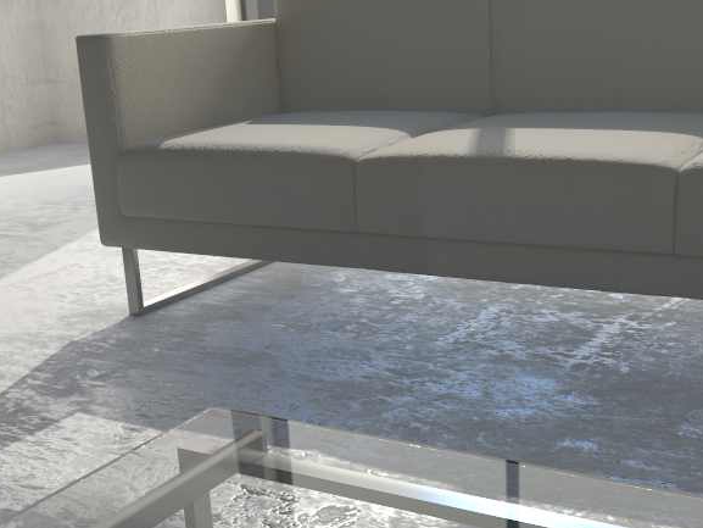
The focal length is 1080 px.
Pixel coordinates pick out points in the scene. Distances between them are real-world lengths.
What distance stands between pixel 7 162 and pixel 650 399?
3.90 m

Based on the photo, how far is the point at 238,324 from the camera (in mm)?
2230

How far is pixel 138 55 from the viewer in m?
2.27

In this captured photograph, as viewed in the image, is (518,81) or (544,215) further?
(518,81)

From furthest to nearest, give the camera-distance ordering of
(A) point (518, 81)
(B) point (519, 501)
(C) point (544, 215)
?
1. (A) point (518, 81)
2. (C) point (544, 215)
3. (B) point (519, 501)

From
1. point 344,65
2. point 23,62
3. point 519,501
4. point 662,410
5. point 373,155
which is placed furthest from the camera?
point 23,62

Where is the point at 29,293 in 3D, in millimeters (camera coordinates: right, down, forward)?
(-775, 70, 2582)

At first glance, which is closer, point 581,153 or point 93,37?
point 581,153

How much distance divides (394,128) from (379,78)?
1.32 ft

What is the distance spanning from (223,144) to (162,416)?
24.0 inches

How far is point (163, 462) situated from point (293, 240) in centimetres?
100

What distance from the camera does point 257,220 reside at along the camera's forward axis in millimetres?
2075

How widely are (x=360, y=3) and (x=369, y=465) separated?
168 centimetres

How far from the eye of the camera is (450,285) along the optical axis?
8.02ft

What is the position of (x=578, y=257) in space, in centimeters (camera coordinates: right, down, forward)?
(37, -1, 178)

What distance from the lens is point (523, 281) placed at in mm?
1838

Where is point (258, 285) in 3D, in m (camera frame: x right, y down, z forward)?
(-0.22, 0.05, 2.54)

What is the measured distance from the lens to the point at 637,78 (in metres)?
2.25

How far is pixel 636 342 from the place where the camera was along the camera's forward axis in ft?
6.53

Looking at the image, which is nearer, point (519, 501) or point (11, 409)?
point (519, 501)

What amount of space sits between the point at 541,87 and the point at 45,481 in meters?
1.38

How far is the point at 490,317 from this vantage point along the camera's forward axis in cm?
219

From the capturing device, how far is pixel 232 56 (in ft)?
8.35
